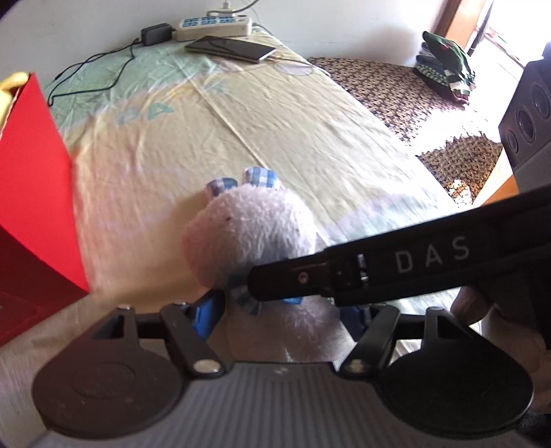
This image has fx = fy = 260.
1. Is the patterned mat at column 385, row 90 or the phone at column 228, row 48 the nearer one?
phone
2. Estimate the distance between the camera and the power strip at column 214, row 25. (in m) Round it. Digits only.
0.40
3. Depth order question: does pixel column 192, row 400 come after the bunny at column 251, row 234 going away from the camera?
no
